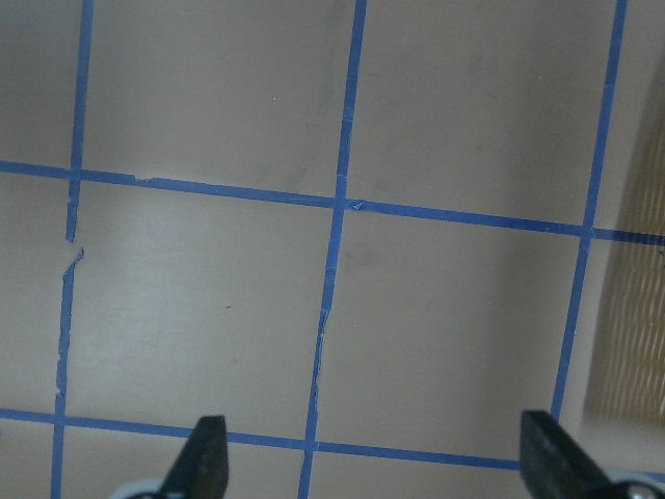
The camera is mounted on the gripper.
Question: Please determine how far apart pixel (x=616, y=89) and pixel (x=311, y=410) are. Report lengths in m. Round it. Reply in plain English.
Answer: The Euclidean distance from pixel (x=616, y=89) to pixel (x=311, y=410) measures 0.42 m.

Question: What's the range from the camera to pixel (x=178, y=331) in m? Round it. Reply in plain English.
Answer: Measured from the camera, pixel (x=178, y=331) is 0.46 m away.

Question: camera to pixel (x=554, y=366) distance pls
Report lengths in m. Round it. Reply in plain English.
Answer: The camera is separated from pixel (x=554, y=366) by 0.48 m.

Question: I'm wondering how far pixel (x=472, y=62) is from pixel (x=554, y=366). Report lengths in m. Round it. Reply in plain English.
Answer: The estimated distance from pixel (x=472, y=62) to pixel (x=554, y=366) is 0.30 m.

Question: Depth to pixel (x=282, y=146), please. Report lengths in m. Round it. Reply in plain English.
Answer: Pixel (x=282, y=146) appears at a camera distance of 0.45 m.

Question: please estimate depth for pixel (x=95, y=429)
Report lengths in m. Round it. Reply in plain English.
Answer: The distance between the camera and pixel (x=95, y=429) comes out to 0.47 m.

